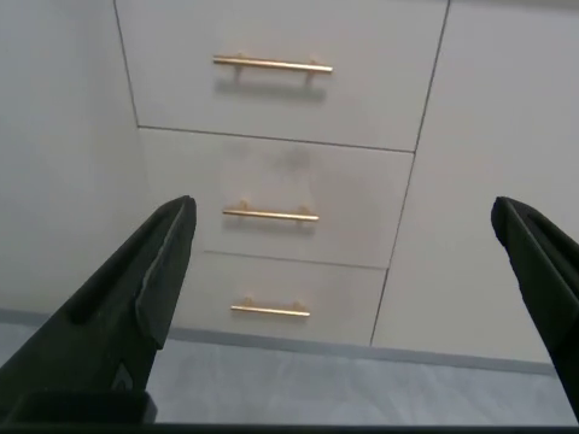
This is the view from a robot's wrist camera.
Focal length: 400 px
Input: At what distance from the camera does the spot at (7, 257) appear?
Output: Roughly 80.2 cm
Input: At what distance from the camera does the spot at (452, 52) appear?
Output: Roughly 46.8 cm
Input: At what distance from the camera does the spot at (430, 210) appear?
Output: Roughly 60.9 cm
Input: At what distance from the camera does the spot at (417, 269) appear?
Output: Roughly 68.5 cm
